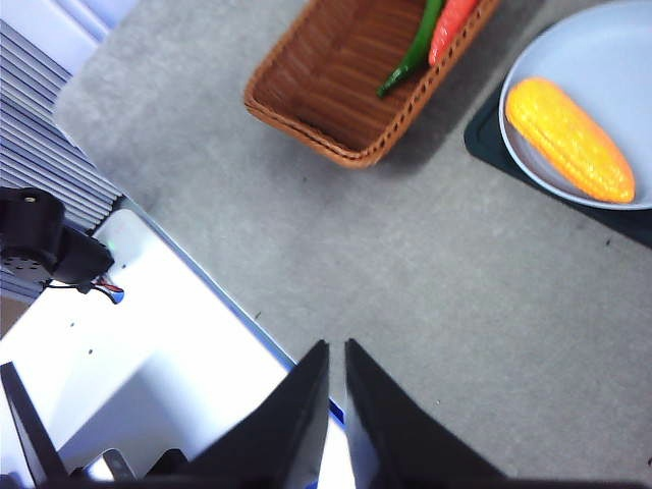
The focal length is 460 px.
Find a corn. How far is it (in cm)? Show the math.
Position in the image: (571, 140)
Opposite edges: (515, 87), (632, 200)
Apparent size = √((632 - 515)² + (200 - 87)²) = 163 px
Physical size ≈ 13.5 cm
Distance from the camera = focal length × physical size / apparent size = 460 × 13.5 / 163 = 38.1 cm
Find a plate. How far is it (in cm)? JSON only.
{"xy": [601, 41], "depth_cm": 42.9}
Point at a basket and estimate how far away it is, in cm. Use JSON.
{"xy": [326, 92], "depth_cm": 53.8}
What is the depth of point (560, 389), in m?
0.359
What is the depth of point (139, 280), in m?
0.552
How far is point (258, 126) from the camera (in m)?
0.570
